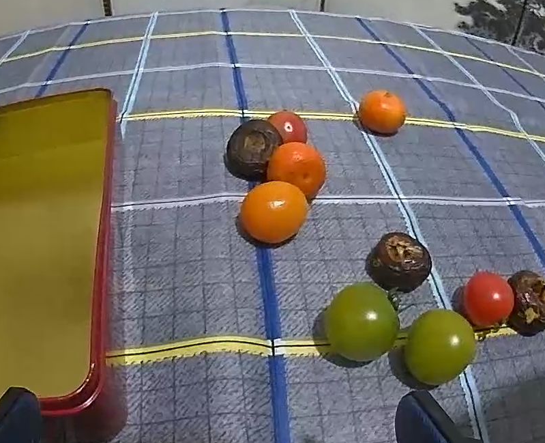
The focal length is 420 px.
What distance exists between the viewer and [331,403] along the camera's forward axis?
0.595ft

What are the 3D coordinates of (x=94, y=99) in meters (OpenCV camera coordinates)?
(-0.126, -0.092, 0.277)

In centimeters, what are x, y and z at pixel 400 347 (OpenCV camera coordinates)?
(6.9, 6.4, 20.6)

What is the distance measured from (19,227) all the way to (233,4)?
82.3 cm

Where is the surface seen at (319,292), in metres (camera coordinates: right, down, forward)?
(0.026, 0.038, 0.227)

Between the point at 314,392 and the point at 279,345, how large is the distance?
0.099 feet

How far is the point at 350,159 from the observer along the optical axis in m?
0.320

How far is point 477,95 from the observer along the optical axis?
452 millimetres

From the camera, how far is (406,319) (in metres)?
0.219

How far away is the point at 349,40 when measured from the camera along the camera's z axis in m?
0.520

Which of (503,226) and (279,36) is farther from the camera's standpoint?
(279,36)

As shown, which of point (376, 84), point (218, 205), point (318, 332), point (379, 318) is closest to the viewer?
point (379, 318)

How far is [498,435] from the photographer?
0.173 meters

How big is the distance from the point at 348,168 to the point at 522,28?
2.960 feet

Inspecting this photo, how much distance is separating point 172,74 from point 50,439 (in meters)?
0.359

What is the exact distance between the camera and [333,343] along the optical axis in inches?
7.43

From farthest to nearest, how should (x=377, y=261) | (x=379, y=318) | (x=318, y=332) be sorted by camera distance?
1. (x=377, y=261)
2. (x=318, y=332)
3. (x=379, y=318)

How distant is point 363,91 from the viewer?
0.409m

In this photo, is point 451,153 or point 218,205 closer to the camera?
point 218,205

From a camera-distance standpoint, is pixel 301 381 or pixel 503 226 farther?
pixel 503 226

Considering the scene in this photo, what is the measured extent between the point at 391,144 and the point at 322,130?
0.059m

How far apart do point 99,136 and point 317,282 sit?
0.198 meters

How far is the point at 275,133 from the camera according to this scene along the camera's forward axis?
285mm
